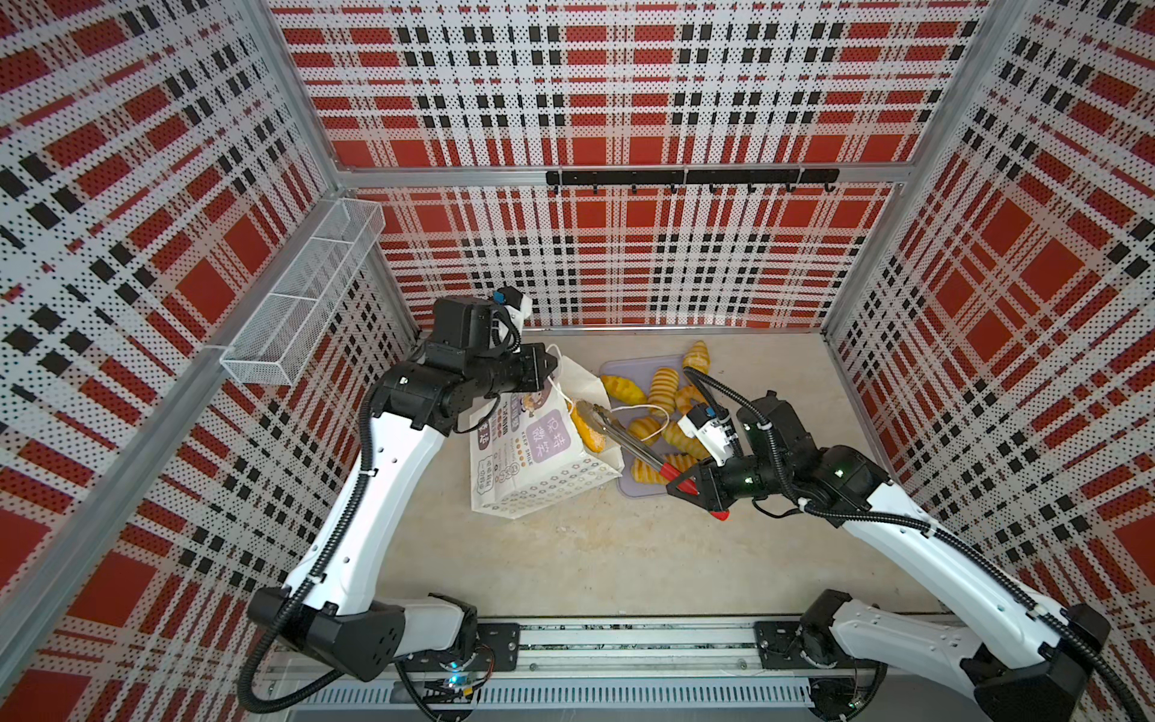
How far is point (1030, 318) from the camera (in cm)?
68.8
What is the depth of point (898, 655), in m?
0.549
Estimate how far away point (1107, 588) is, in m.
0.588
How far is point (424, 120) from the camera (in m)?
0.842
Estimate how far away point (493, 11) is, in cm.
71.6
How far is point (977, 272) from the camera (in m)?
0.785
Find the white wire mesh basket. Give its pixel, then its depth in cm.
(274, 345), 69.3 cm
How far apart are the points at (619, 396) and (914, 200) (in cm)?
76.3
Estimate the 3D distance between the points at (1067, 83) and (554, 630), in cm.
115.9
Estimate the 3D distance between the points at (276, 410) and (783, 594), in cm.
96.0
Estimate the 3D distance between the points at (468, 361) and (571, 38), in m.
0.598
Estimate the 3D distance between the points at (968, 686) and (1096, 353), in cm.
47.5
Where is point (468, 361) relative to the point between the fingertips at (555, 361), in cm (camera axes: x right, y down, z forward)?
-8.8, 0.4, -16.1
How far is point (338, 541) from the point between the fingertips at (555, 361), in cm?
38.1
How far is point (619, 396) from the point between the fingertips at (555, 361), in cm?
39.3
